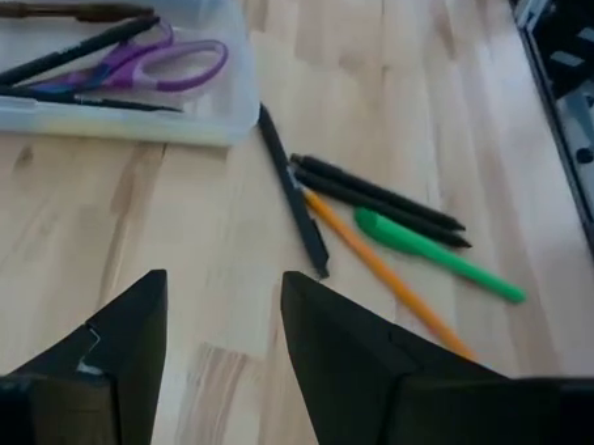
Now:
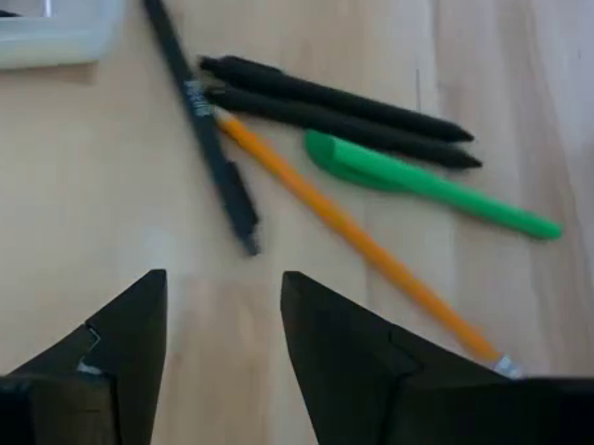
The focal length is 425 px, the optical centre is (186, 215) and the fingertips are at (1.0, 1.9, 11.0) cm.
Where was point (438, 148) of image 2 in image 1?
[442, 231]
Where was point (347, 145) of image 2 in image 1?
[384, 220]
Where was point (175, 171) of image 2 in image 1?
[275, 219]
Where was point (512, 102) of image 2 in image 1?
[490, 211]
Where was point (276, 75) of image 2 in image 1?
[338, 172]
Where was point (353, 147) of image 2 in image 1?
[388, 221]
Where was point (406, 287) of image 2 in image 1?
[422, 316]
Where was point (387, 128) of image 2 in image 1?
[410, 215]
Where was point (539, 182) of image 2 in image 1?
[509, 264]
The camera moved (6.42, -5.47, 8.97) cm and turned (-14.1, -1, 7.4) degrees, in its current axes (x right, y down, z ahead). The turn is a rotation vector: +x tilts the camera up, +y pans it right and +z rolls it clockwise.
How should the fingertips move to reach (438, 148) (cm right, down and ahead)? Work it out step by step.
Match in image 1: (442, 231)
Lens distortion: small
Corrected for the turn = (442, 231) rotated by (14.1, 1, -7.4) degrees = (453, 89)
Parallax in y = 89 - 148 = -59 px
Pixels from centre = 89 - 215 = -126 px
Depth = (focal length × move down - pixels from centre × move ahead) / parallax = (425 × (-5.47) - (-126) × 8.97) / (-59) = (-2324.75 - (-1130.22)) / (-59) = -1194.53 / (-59) = 20.2 cm
Right of the camera = (x - centre x) × depth / focal length = (438 - 186) × 20.2 / 425 = 12.0 cm
Down from the camera = (y - centre y) × depth / focal length = (148 - 215) × 20.2 / 425 = -3.2 cm
From the fingertips = (right, down, depth) - fingertips = (12.0, -3.2, 20.2) - (1.0, 1.9, 11.0) = (11.0, -5.1, 9.2) cm
Between the fingers? no
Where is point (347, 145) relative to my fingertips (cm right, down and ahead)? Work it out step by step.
Match in image 1: (384, 220)
Lens distortion: small
Corrected for the turn = (384, 220) rotated by (14.1, 1, -7.4) degrees = (392, 86)
Parallax in y = 86 - 145 = -59 px
Pixels from centre = 86 - 215 = -129 px
Depth = (focal length × move down - pixels from centre × move ahead) / parallax = (425 × (-5.47) - (-129) × 8.97) / (-59) = (-2324.75 - (-1157.13)) / (-59) = -1167.62 / (-59) = 19.8 cm
Right of the camera = (x - centre x) × depth / focal length = (347 - 186) × 19.8 / 425 = 7.5 cm
Down from the camera = (y - centre y) × depth / focal length = (145 - 215) × 19.8 / 425 = -3.3 cm
From the fingertips = (right, down, depth) - fingertips = (7.5, -3.3, 19.8) - (1.0, 1.9, 11.0) = (6.5, -5.2, 8.8) cm
Between the fingers? no
